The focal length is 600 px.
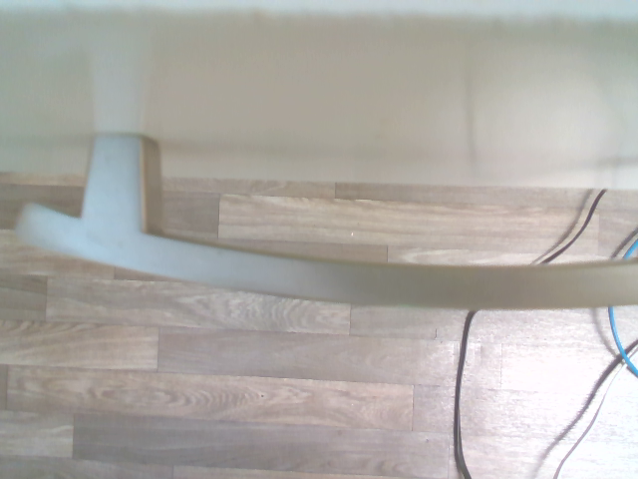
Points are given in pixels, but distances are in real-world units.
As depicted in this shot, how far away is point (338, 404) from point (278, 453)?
11.0 cm

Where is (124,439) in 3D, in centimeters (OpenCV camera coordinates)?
(-28.2, 29.5, 87.8)

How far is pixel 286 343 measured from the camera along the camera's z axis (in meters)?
0.869

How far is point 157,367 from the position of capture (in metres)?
0.876

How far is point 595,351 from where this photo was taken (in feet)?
2.798

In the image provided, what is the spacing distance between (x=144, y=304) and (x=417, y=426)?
16.84 inches

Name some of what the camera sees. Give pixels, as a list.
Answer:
- handle [299, 274]
- white panel [349, 100]

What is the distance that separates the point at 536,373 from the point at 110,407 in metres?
0.610

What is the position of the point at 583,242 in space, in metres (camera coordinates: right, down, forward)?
(0.368, 0.012, 0.852)

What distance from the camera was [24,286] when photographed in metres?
0.885

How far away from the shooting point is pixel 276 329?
870mm

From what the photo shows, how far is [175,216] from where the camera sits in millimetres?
876

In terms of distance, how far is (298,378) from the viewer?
2.847 feet

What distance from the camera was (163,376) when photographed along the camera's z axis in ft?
2.872

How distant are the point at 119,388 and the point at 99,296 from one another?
135mm
